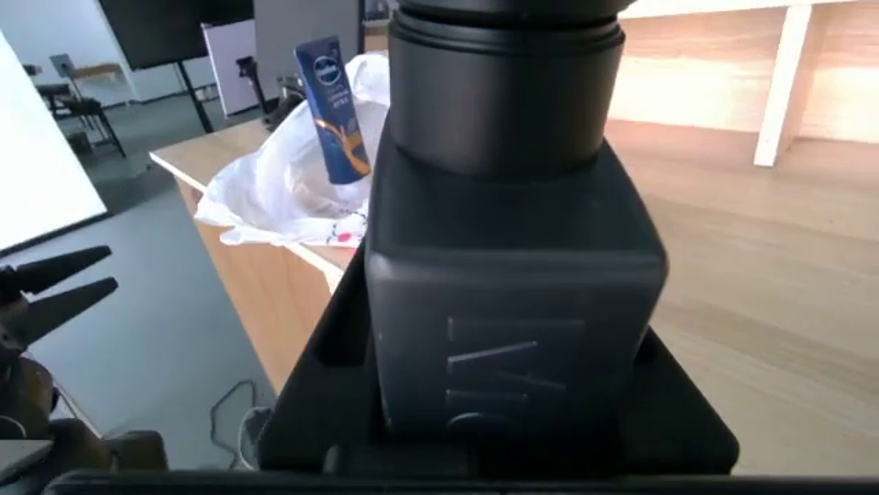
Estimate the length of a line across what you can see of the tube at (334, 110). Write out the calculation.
True size: about 5.0 cm
Opposite edges: (314, 116), (353, 106)
Size in pixels = sqrt((353 - 314)^2 + (116 - 106)^2) = 40 px
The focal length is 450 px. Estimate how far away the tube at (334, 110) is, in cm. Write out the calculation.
Distance from the camera = focal length * true size / size in pixels = 450 * 5.0 / 40 = 56.2 cm
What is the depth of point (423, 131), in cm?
6.4
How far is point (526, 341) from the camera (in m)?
0.059
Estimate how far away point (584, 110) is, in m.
0.061
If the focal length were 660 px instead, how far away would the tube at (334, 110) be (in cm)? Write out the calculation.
Distance from the camera = focal length * true size / size in pixels = 660 * 5.0 / 40 = 82.5 cm
